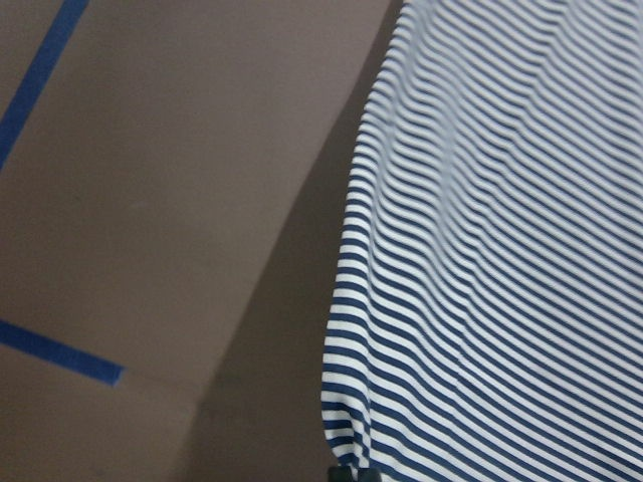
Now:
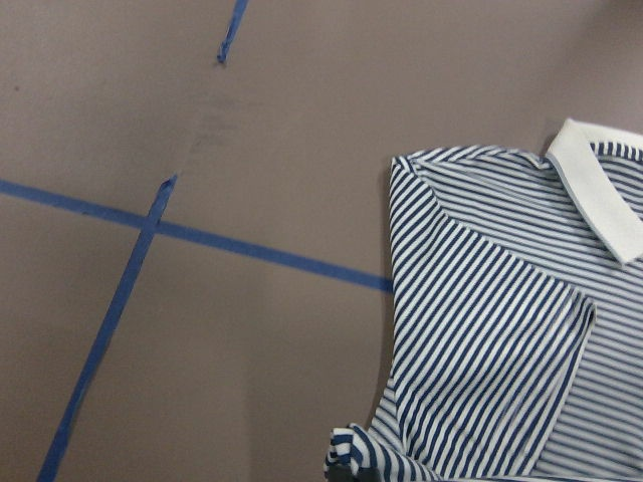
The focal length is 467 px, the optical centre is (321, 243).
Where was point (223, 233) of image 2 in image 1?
out of view
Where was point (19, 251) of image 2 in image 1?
out of view
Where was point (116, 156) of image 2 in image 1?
out of view
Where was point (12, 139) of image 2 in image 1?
out of view
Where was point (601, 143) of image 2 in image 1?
out of view
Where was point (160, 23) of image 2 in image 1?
out of view
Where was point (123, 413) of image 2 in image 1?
out of view
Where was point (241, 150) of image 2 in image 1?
out of view
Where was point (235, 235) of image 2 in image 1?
out of view
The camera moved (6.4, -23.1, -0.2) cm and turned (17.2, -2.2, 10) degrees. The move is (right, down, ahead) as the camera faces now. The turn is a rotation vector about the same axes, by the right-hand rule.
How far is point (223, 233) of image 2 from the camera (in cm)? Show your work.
Same point in image 1: out of view, so can't triangulate
Depth by eye ~ 33.8 cm
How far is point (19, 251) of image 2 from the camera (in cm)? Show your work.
Same point in image 1: out of view, so can't triangulate
Depth by eye ~ 32.4 cm
